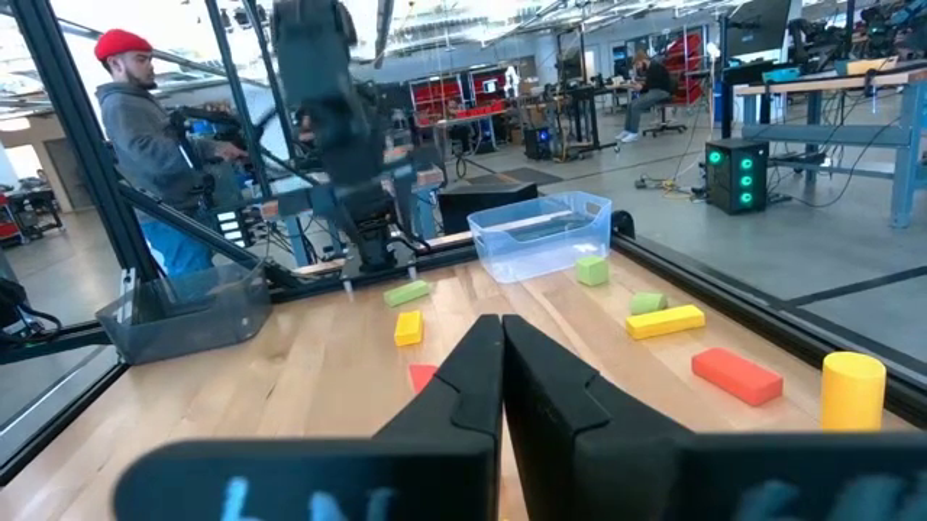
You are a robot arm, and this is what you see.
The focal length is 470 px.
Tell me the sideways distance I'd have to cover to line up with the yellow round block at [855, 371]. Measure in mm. Right 225 millimeters
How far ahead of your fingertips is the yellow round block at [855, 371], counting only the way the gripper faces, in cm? 14.3 centimeters
